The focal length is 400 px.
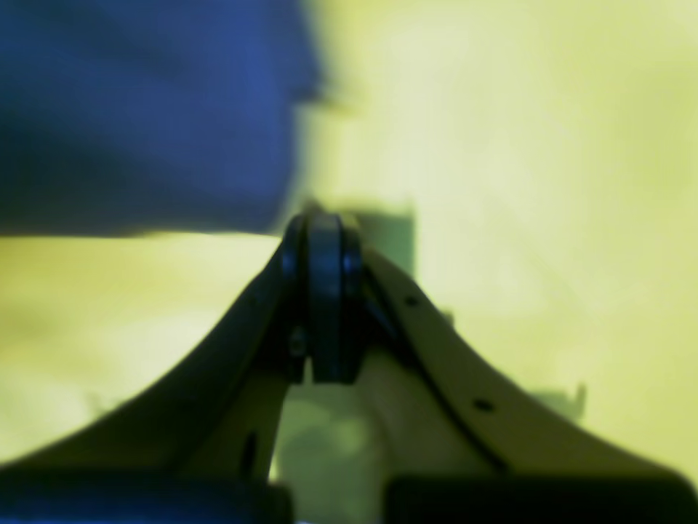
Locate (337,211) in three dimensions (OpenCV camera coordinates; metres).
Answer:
(-0.004, -0.017, 0.130)

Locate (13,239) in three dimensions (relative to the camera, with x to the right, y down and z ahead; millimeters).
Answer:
(-106, -7, 120)

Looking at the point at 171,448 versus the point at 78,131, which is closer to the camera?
the point at 171,448

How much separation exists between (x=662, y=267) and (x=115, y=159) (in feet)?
0.65

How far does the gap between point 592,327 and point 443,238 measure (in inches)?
2.86

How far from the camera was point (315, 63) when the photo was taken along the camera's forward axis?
0.12 m

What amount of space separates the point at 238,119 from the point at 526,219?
10.3 centimetres

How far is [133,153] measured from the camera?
0.12 metres

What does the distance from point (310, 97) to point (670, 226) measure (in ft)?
0.46

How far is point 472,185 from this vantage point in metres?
0.14

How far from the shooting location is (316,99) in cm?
12.2

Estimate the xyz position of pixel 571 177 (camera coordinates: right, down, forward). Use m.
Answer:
(0.077, -0.029, 0.141)

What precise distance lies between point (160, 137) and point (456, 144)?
93mm

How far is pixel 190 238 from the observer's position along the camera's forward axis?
0.13 m

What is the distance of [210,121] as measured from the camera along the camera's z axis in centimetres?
12.0

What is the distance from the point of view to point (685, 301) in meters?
0.16

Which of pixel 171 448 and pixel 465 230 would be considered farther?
pixel 465 230

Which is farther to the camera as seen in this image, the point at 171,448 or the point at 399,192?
the point at 399,192

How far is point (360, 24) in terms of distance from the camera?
11.8 cm

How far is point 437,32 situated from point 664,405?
177 millimetres

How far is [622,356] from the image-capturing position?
0.16m
